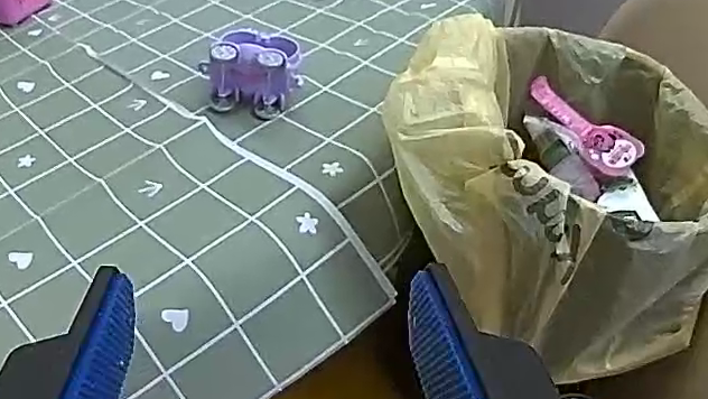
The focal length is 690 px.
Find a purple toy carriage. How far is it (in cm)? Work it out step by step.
Location: (253, 68)
Edges: (202, 65), (300, 80)
Size in pixels = √((300 - 202)² + (80 - 65)²) = 99 px
Physical size ≈ 7.4 cm
Distance from the camera = focal length · physical size / size in pixels = 690 · 7.4 / 99 = 51.6 cm
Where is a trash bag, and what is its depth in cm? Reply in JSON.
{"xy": [607, 290], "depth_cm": 33.7}
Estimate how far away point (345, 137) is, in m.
0.485
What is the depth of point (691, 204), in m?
0.422
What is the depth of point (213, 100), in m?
0.524
